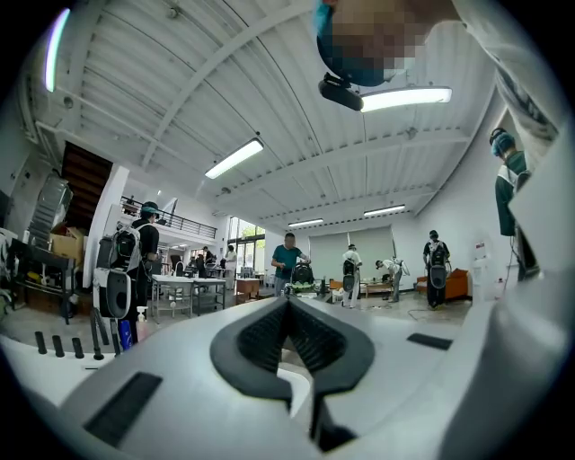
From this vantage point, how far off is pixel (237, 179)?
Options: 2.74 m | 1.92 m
2.74 m
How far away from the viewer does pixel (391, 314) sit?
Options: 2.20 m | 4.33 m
2.20 m
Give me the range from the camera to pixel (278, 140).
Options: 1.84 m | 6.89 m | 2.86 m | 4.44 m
1.84 m
